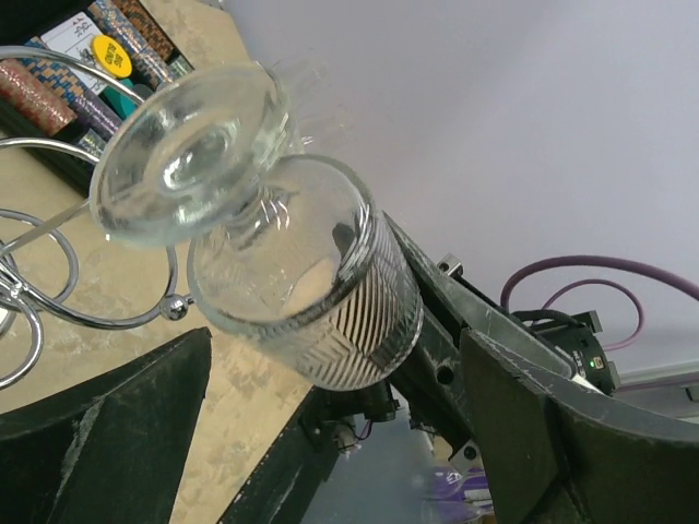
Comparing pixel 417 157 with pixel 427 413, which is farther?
pixel 417 157

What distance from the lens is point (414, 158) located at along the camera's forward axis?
2.823ft

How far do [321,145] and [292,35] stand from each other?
0.738ft

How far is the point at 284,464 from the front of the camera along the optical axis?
0.61 m

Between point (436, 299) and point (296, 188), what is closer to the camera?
point (296, 188)

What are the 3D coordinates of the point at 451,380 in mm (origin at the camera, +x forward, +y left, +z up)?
(197, -44, -53)

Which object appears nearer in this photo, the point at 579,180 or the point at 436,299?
the point at 436,299

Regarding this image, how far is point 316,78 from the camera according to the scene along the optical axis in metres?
0.87

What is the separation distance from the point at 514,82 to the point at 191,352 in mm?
796

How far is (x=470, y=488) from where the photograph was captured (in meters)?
0.96

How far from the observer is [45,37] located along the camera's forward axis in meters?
0.44

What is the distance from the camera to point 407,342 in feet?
0.56

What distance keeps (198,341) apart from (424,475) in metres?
1.03

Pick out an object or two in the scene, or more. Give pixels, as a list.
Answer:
- shiny chrome wire rack [173, 310]
- wine glass [284, 273]

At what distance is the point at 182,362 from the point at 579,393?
0.333ft

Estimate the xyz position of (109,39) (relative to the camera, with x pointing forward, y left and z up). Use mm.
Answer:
(513, 301, 275)

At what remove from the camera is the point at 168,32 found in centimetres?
67.1

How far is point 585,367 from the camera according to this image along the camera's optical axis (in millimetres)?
274
